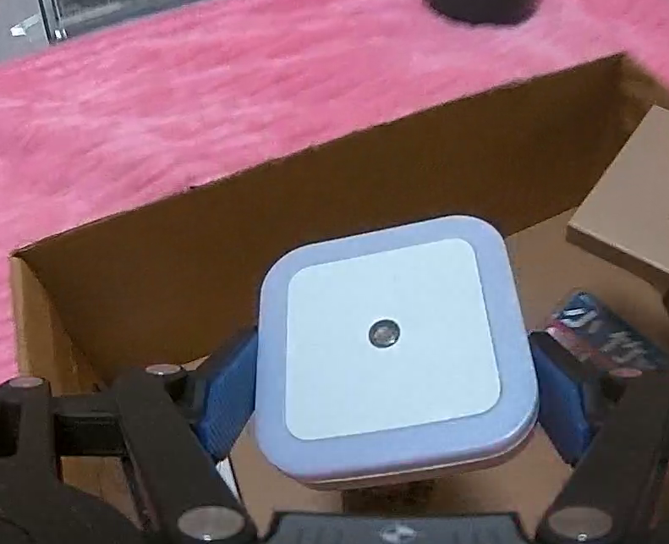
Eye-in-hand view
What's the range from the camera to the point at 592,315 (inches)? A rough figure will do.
Roughly 13 inches.
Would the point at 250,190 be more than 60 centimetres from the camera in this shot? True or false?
False.
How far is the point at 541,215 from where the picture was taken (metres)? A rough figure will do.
Roughly 0.40 metres.
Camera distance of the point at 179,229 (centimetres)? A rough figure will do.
Roughly 28 centimetres.
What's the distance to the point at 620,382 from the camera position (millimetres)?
Roughly 98 millimetres.
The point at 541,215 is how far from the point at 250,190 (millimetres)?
Roughly 210 millimetres.
